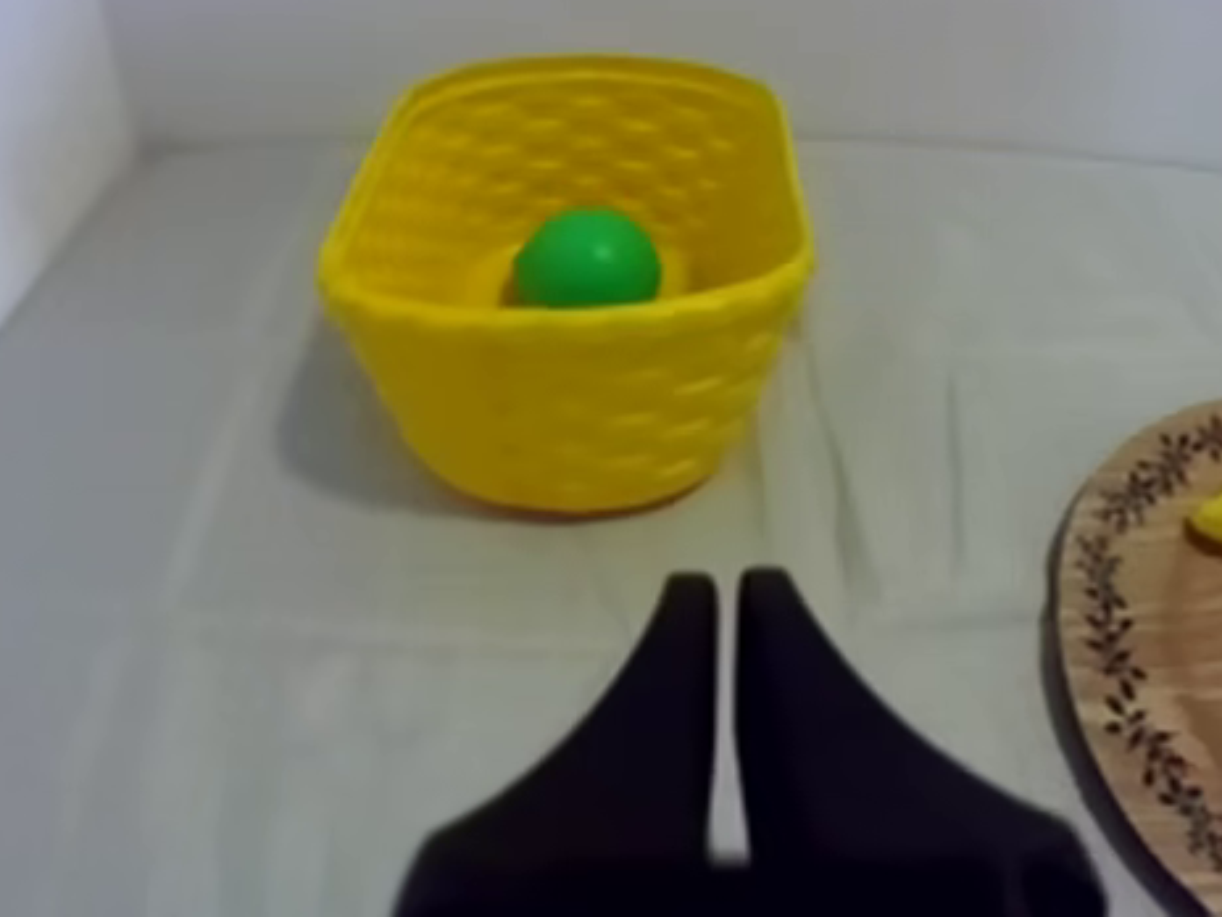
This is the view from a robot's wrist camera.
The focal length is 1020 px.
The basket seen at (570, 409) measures 18.2 centimeters across.
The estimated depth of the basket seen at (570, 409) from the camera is 38.0 centimeters.
